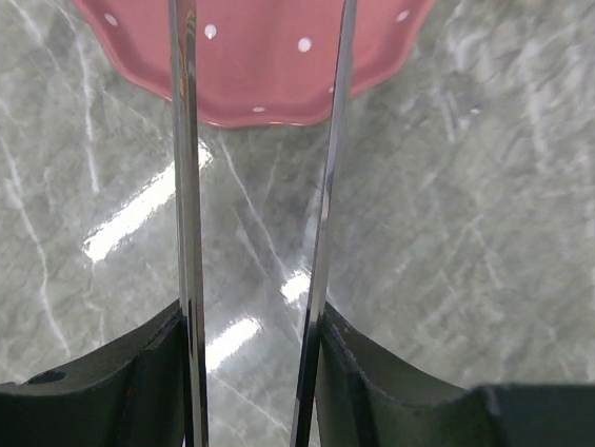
Tell me how much farther the gripper must advance to line up with the pink dotted plate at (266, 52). Say it as you would aloud.
Answer: fourteen centimetres
